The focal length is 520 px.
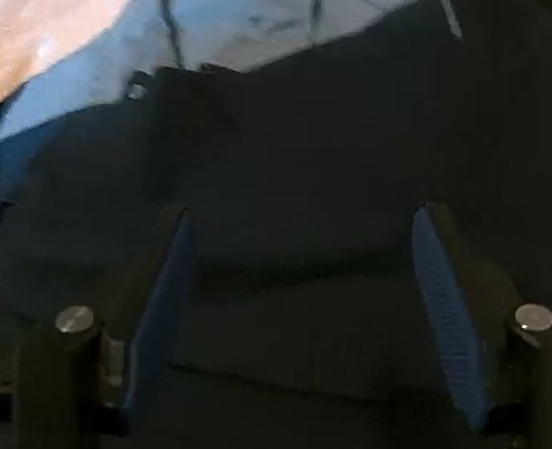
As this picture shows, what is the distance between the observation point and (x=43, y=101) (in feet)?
1.367

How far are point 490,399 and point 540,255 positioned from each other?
12.0 centimetres

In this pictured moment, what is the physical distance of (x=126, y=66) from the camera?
1.211 ft

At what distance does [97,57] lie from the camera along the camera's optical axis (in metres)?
0.396

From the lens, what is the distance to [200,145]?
0.892 ft

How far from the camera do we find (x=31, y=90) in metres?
0.441

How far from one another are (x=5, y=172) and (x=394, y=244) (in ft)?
0.972

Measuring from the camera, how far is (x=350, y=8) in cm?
25.9

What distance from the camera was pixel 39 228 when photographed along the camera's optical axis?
30.3cm

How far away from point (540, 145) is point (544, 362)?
143mm

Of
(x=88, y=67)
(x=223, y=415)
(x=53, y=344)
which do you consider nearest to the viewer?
(x=53, y=344)

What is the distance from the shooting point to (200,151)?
0.886 feet

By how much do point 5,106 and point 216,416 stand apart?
0.402 meters

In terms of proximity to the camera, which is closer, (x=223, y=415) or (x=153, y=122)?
(x=223, y=415)

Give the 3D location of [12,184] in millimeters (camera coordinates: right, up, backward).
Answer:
(-190, 20, -339)

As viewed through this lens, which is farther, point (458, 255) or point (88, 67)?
point (88, 67)

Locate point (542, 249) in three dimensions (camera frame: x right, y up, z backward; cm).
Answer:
(9.5, -1.3, -17.0)

